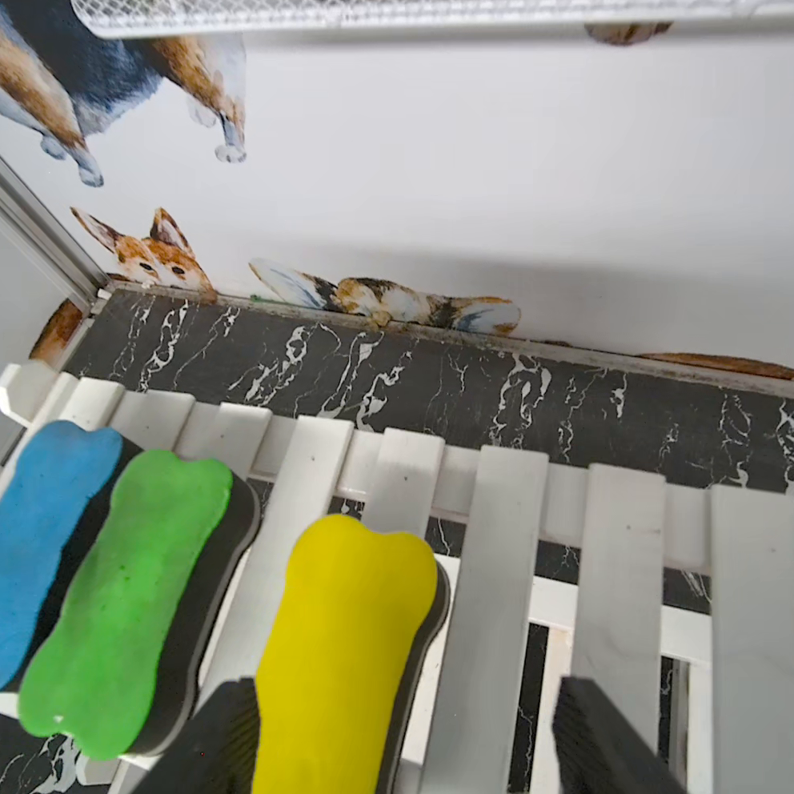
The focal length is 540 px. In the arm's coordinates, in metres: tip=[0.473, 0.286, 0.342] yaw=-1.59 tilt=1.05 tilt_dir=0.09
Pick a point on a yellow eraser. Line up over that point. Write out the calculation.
Yellow eraser: at (310, 767)
Where the gripper would land: (445, 727)
Error right in the picture ≈ -0.024 m
Error up in the picture ≈ -0.008 m
Picture right, in the arm's axes = (cos(yaw), sin(yaw)) = (cos(-1.59), sin(-1.59)) = (-0.019, -1.000)
Picture up, in the arm's axes = (-sin(yaw), cos(yaw)) = (1.000, -0.019)
Move = error right × picture right + error up × picture up = -0.024 × (-0.019, -1.000) + (-0.008) × (1.000, -0.019) = (-0.008, 0.024) m
Goal = tip + move = (0.473, 0.286) + (-0.008, 0.024) = (0.465, 0.310) m
Distance to move = √((-0.008)² + 0.024²) = 0.025 m
Lined up before the move (within 0.02 m)? 0.025 ≥ 0.02, so no
